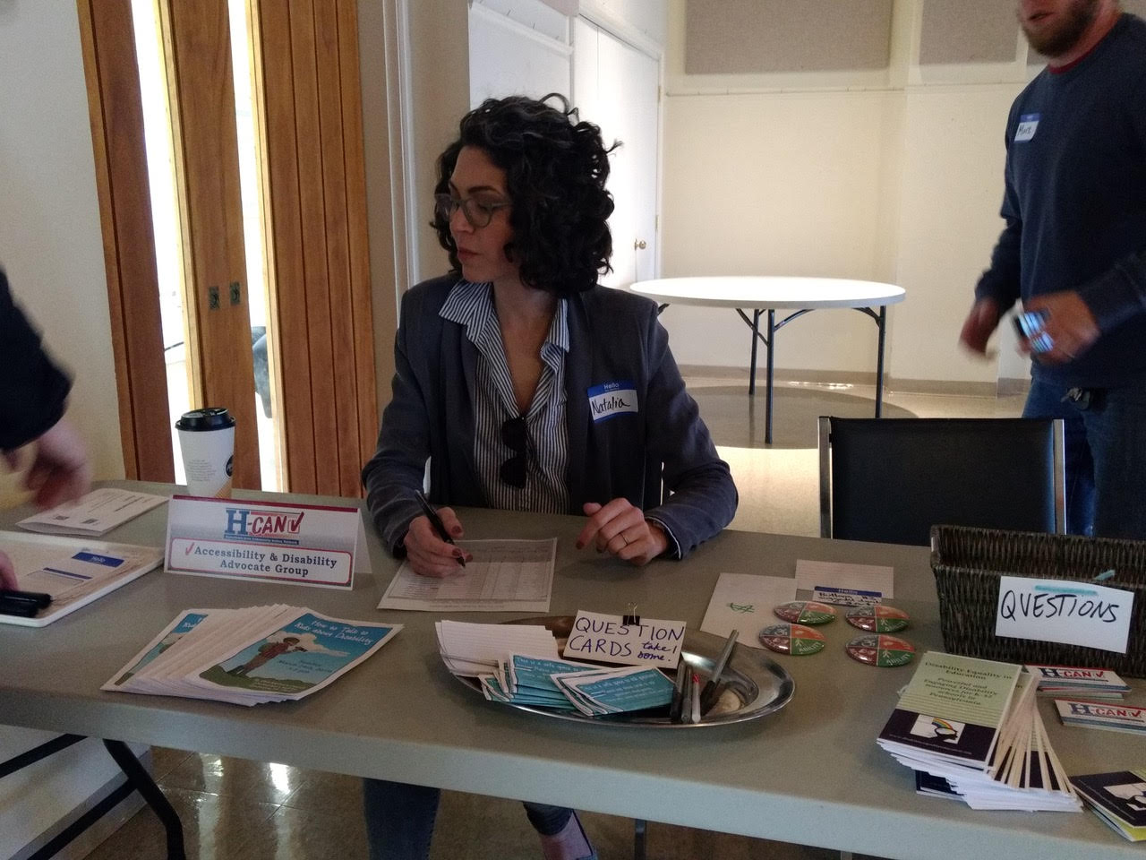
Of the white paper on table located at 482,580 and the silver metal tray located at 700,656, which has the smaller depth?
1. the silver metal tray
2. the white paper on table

1

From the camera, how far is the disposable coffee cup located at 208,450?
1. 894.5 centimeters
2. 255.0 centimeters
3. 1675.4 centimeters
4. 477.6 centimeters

2

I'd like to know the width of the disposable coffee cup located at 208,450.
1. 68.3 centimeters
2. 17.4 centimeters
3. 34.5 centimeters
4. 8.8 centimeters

4

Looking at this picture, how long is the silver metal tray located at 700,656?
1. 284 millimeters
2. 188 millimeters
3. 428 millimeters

3

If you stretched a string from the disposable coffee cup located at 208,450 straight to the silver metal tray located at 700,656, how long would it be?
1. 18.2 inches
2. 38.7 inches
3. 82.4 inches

2

